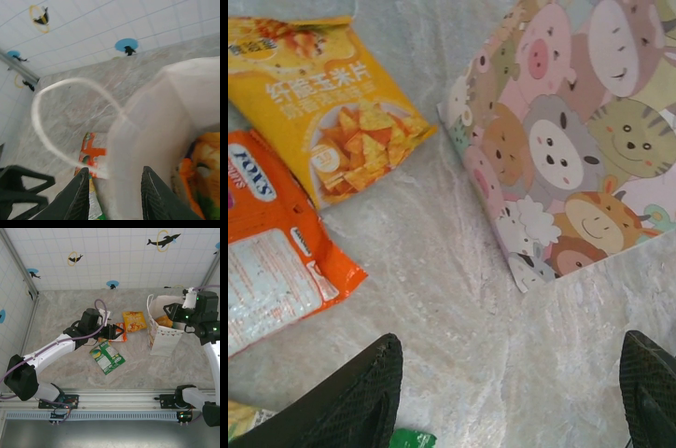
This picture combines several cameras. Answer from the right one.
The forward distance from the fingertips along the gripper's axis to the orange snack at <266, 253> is 12 cm.
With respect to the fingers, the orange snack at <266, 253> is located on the left.
